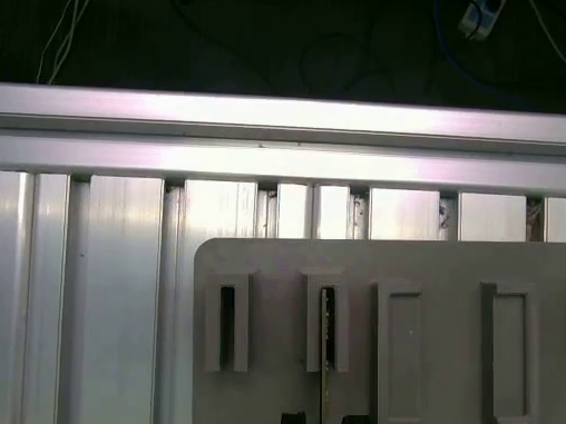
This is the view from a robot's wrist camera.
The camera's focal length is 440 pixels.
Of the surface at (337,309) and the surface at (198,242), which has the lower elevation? The surface at (198,242)
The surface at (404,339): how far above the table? ~1.8 centimetres
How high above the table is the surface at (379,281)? ~1.7 centimetres
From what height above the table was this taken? ~19.0 centimetres
